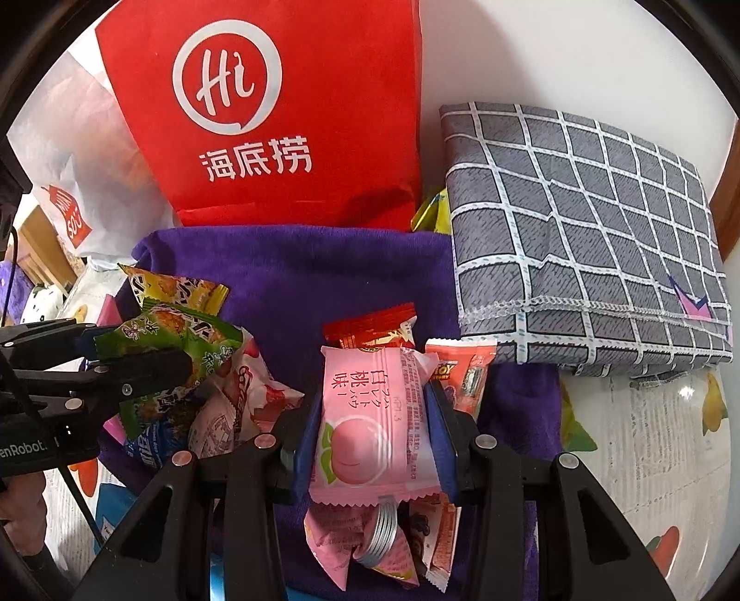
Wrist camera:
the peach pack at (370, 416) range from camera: 0.097 metres
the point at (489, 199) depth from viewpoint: 0.157 metres
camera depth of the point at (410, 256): 0.183 metres
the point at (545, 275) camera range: 0.133 metres
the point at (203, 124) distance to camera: 0.135 metres
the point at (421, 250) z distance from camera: 0.181 metres
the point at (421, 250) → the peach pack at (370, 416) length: 0.118 metres
